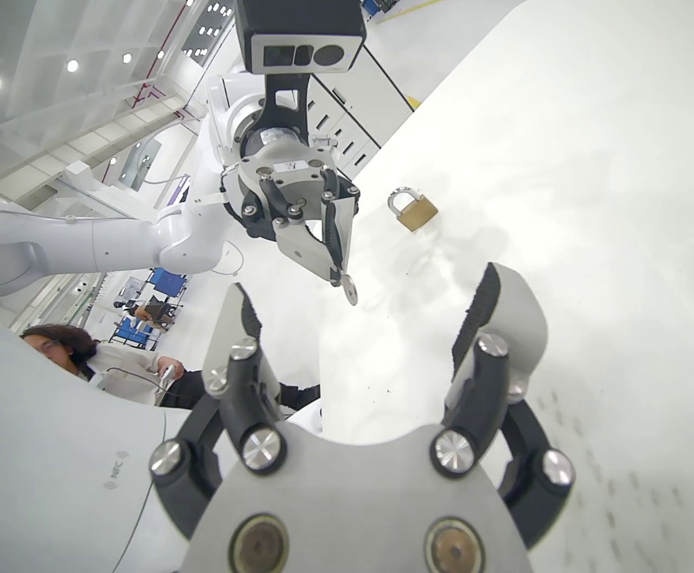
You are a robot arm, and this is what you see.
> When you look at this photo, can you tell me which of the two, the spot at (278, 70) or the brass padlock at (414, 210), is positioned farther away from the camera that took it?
brass padlock at (414, 210)
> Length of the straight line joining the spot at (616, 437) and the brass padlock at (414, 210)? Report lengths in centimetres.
27.6
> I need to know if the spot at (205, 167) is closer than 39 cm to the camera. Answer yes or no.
yes
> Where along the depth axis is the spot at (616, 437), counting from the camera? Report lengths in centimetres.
13.1
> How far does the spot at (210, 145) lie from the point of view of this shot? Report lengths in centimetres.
29.8
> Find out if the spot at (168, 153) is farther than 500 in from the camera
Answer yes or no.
no
